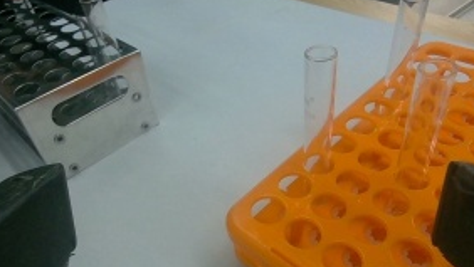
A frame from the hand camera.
Would cropping away the left half of the photo leave the test tube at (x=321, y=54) in it?
Yes.
Going by the picture, should the orange plastic rack at (x=330, y=225) be shifted right or left to make it less off-centre?
Left.
If you had to point to where the test tube is, would you point left or right of centre?
Right.
